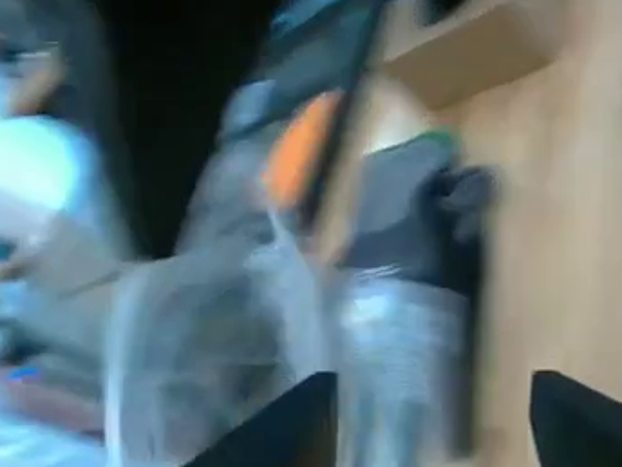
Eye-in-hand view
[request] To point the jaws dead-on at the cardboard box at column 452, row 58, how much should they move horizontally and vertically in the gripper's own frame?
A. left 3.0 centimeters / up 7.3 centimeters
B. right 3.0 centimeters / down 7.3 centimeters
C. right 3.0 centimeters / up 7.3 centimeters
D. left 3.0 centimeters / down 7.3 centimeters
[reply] C
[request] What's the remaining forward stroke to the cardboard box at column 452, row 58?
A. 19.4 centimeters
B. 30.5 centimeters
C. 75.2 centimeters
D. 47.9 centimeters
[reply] B
